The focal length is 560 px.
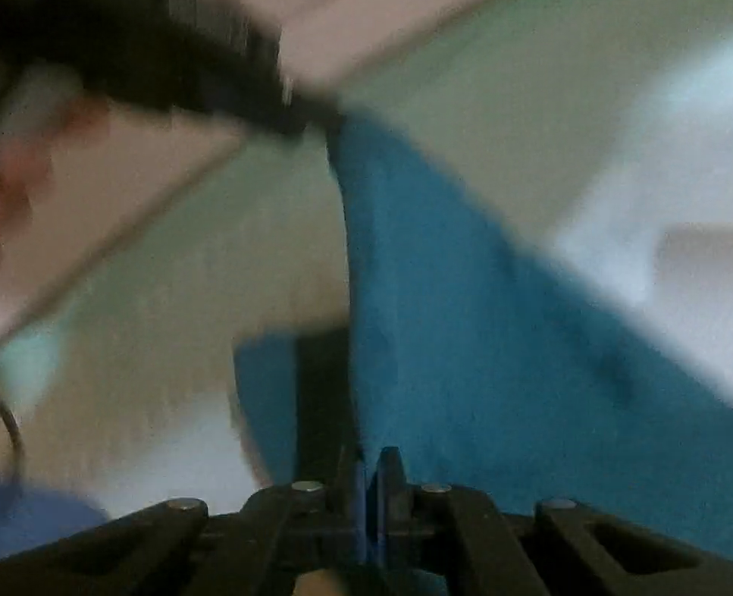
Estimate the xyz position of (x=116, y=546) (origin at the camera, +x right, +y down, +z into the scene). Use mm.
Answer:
(-38, 37, 74)

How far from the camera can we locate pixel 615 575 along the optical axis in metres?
0.062

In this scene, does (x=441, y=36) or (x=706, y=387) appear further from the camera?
(x=441, y=36)

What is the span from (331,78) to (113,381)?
0.385 m

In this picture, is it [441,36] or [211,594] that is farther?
[441,36]

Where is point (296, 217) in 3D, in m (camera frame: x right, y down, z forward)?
(-0.061, -0.070, 0.483)

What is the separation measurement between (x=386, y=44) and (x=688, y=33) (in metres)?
0.324

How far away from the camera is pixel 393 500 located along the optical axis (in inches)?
4.03

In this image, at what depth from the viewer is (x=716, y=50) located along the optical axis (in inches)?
15.67

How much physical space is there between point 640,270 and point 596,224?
1.98 inches

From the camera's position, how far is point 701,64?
389 mm

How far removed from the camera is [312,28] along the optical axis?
0.549 m

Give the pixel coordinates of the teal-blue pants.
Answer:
[514,350]

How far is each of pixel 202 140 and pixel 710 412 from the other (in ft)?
1.723

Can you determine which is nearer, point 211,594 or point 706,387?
point 211,594

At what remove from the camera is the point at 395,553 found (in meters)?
0.094

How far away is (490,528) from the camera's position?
80mm

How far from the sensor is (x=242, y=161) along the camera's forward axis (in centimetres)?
62.4
